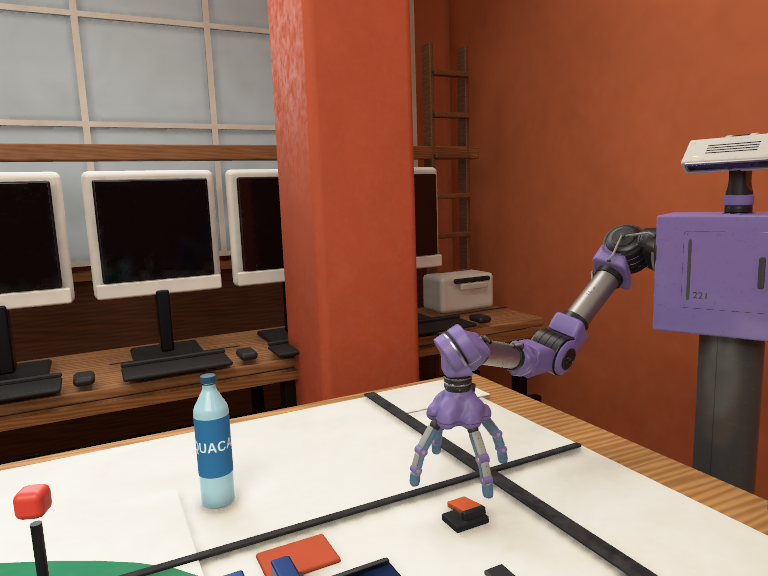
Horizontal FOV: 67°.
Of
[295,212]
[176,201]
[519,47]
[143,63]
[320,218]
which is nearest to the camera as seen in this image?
[320,218]

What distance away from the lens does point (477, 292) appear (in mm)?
3671

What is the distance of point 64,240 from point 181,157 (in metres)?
0.713

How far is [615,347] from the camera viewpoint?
10.901ft

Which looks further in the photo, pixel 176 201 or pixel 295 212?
pixel 176 201

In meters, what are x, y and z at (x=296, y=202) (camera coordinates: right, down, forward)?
(-0.373, -0.365, 2.494)

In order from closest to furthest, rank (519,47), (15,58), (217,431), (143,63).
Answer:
(217,431)
(15,58)
(143,63)
(519,47)

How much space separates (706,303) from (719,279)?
0.220ft

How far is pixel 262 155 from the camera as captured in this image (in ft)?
10.426

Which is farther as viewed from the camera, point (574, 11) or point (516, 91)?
point (516, 91)

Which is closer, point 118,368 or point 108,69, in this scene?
point 118,368

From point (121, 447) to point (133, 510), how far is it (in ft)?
1.333

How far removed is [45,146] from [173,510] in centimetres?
214.2

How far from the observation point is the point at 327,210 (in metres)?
2.327

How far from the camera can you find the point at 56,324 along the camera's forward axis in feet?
11.270

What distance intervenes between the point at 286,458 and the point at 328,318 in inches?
35.44

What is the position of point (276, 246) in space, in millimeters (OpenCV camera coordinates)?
(-551, -213, 2996)

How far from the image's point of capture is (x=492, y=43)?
13.168 ft

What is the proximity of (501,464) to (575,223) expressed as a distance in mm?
2373

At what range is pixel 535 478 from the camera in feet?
4.583

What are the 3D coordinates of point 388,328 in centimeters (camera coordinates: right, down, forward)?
(1.9, 17.5, 252.0)

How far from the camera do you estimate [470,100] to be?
430.2cm

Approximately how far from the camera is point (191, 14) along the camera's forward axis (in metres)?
3.554
